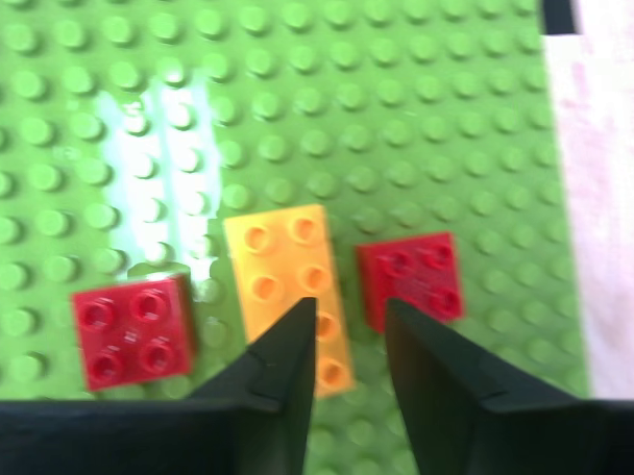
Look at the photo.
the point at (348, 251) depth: 16.1 cm
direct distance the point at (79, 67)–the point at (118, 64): 1.3 cm
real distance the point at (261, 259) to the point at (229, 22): 9.2 cm
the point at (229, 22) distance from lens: 15.5 cm
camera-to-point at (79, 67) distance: 14.6 cm
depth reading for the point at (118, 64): 14.7 cm
